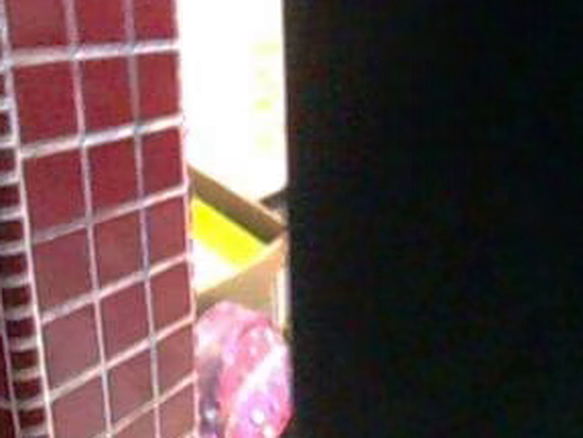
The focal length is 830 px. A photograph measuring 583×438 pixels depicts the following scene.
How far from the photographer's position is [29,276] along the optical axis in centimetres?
40.6

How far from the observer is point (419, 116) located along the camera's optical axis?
2.45 inches

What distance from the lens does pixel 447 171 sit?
63mm

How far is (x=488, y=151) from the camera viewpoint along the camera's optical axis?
62mm

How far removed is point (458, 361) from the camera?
0.215 feet

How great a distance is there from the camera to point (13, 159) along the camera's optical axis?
0.388m

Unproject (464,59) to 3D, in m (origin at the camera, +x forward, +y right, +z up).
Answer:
(0.061, 0.013, 0.012)

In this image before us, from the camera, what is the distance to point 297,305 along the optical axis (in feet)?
0.228

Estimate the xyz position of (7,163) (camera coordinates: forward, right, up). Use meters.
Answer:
(0.387, -0.126, 0.024)

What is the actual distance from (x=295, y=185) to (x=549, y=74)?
0.021 metres

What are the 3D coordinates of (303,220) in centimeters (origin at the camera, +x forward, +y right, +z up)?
(6.6, 0.1, 0.0)

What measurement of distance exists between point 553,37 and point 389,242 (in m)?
0.020

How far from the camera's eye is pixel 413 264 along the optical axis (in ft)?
0.212

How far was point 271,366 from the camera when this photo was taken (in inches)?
33.31
